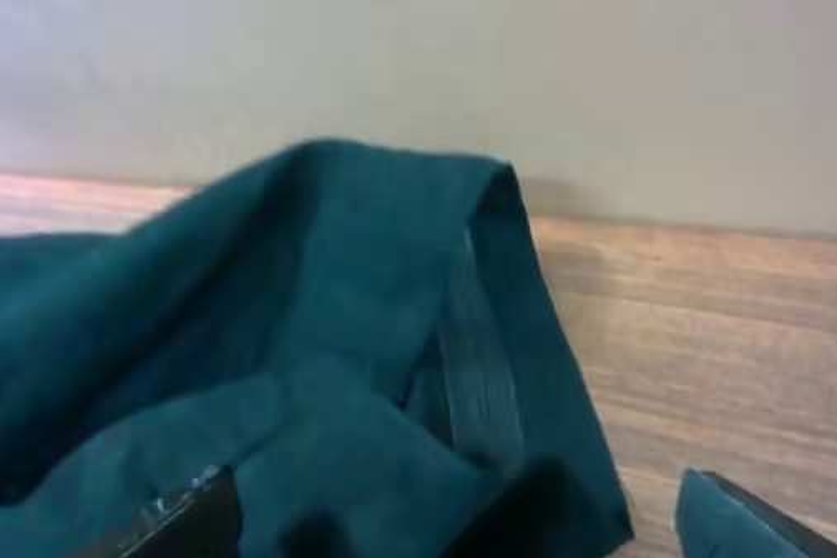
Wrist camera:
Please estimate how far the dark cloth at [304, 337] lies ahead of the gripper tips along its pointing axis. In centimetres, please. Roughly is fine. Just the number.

10

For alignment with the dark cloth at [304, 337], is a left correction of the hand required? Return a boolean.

True

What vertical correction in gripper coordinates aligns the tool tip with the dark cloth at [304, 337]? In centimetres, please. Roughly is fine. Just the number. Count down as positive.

2

